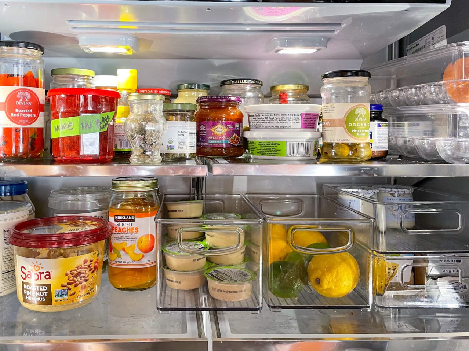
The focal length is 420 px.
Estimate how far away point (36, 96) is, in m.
0.564
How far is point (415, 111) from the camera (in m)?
0.599
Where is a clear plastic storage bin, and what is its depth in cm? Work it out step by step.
Pixel: (314, 252)
Endpoints: (263, 194), (362, 307)
Apparent span = sqrt((362 - 263)**2 + (307 - 194)**2) = 150 px
True span ~ 20.3 cm
Depth = focal length * true span / apparent span = 420 * 20.3 / 150 = 56.8 cm
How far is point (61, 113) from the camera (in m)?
0.541
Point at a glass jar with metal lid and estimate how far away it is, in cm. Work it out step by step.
Pixel: (133, 233)
Endpoints: (132, 289), (134, 177)
Apparent span = sqrt((134 - 132)**2 + (289 - 177)**2) = 112 px
True span ~ 15.6 cm
Depth = focal length * true span / apparent span = 420 * 15.6 / 112 = 58.5 cm
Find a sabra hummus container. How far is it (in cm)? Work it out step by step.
Pixel: (58, 261)
Endpoints: (24, 306), (92, 217)
Apparent span = sqrt((92 - 24)**2 + (306 - 217)**2) = 112 px
True span ~ 14.4 cm
Depth = focal length * true span / apparent span = 420 * 14.4 / 112 = 54.0 cm
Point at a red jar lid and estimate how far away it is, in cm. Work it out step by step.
Pixel: (58, 231)
Endpoints: (7, 237), (110, 228)
Apparent span = sqrt((110 - 7)**2 + (237 - 228)**2) = 103 px
True span ~ 13.7 cm
Depth = focal length * true span / apparent span = 420 * 13.7 / 103 = 55.9 cm
